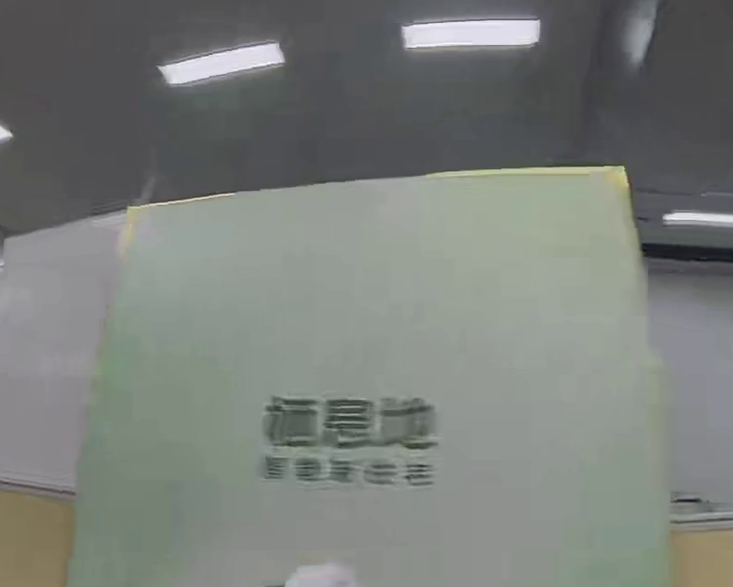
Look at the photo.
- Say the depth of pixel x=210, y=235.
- Around 113.3 cm
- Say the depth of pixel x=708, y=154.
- Around 465.5 cm
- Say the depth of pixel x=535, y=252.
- Around 98.9 cm
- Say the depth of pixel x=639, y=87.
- Around 405.1 cm
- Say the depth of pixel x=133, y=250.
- Around 116.0 cm
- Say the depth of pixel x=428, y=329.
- Around 95.7 cm
